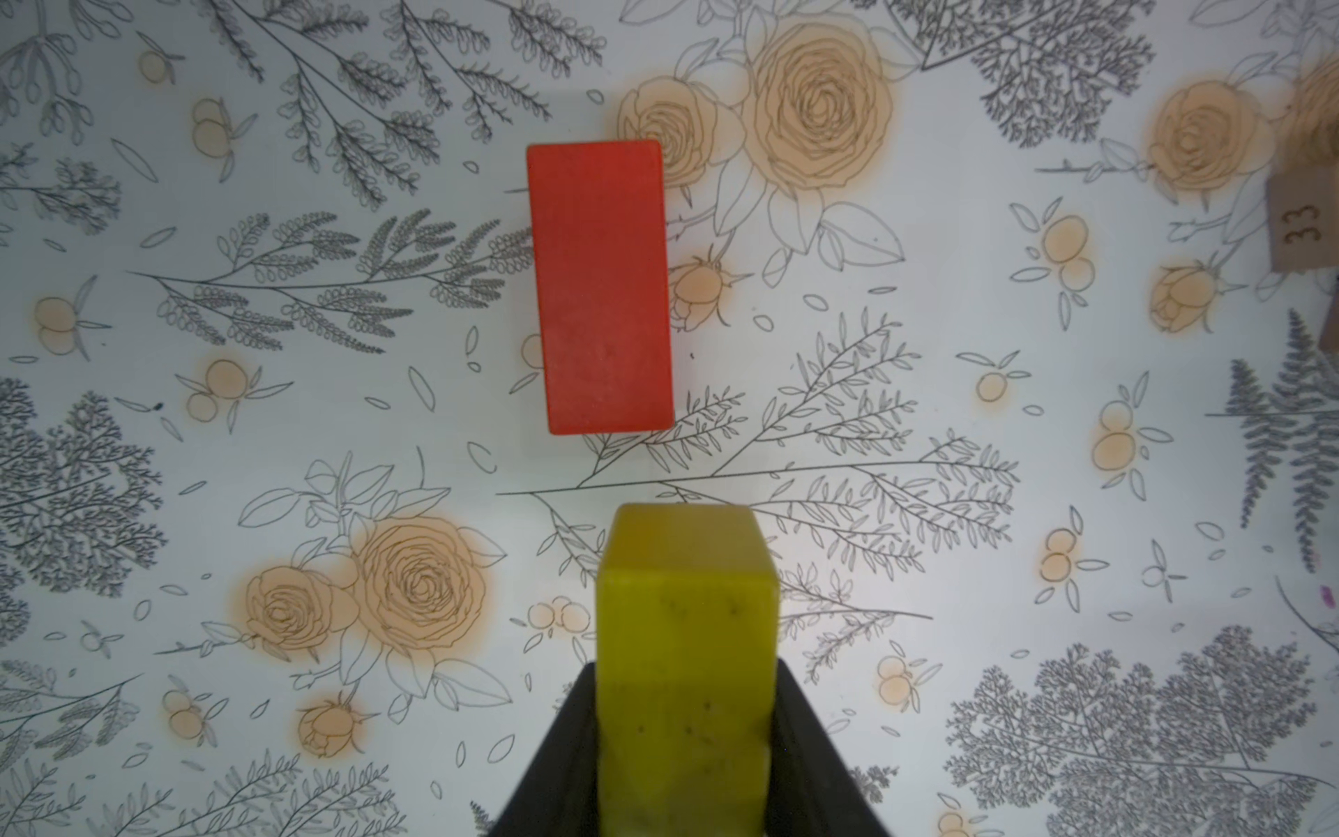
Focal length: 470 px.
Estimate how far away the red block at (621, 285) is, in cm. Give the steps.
True size ~ 2.9 cm
Edges: (538, 291), (666, 283)
Size in pixels = sqrt((666 - 538)**2 + (291 - 283)**2) = 128 px
Distance = focal length * true size / size in pixels = 470 * 2.9 / 128 = 10.6 cm
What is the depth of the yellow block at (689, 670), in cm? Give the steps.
True size ~ 2.7 cm
Edges: (596, 670), (775, 670)
Size in pixels = 775 - 596 = 179 px
Distance = focal length * true size / size in pixels = 470 * 2.7 / 179 = 7.1 cm
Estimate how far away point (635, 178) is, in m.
0.101
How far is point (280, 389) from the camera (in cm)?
13.6
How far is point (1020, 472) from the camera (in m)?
0.142
